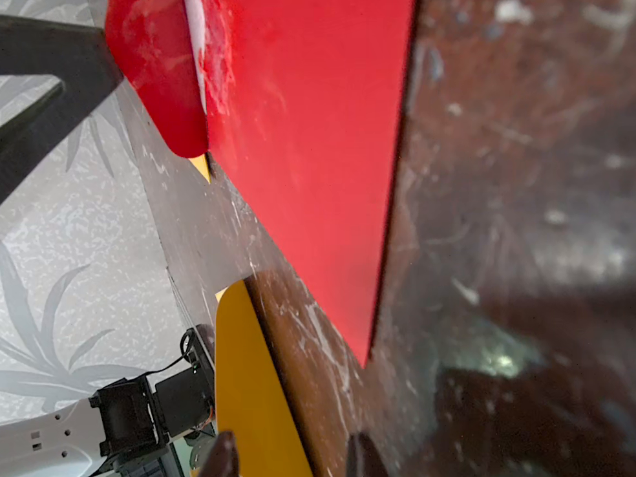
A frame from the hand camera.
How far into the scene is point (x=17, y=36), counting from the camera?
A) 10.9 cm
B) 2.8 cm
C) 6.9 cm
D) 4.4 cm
A) 10.9 cm
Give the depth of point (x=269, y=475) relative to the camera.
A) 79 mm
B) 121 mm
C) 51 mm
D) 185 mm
D) 185 mm
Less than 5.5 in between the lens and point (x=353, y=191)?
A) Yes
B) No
A) Yes
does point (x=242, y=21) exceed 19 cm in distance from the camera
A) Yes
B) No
B) No
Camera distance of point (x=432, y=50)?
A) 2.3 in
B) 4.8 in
A) 2.3 in
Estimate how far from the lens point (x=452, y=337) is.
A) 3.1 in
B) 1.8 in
A) 3.1 in
